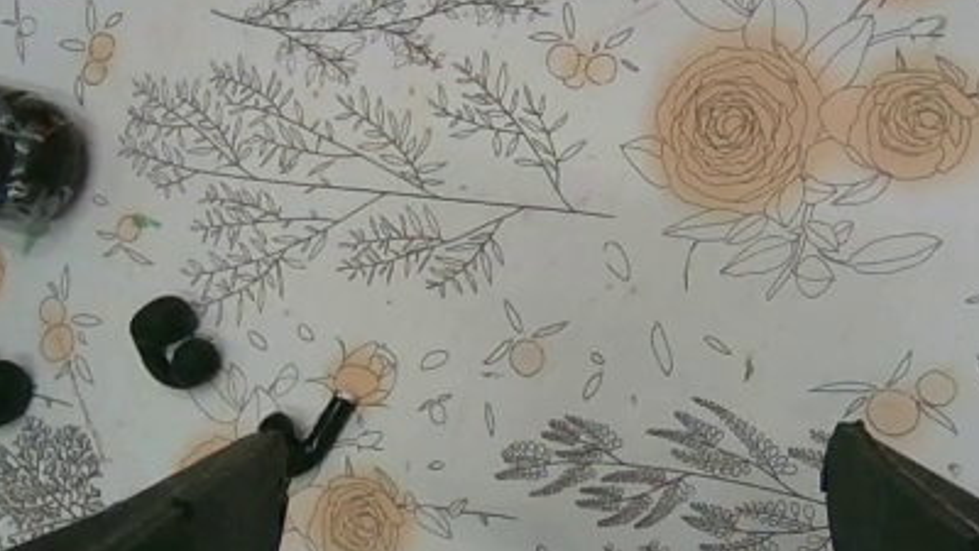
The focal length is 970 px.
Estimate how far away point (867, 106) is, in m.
0.226
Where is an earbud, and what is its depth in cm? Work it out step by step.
Position in the image: (167, 322)
Edge pixels: (150, 302), (196, 386)
Size in pixels = √((196 - 150)² + (386 - 302)²) = 96 px
True size ≈ 2.7 cm
Depth = focal length · true size / size in pixels = 970 · 2.7 / 96 = 27.3 cm
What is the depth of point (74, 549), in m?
0.095
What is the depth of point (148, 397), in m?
0.280
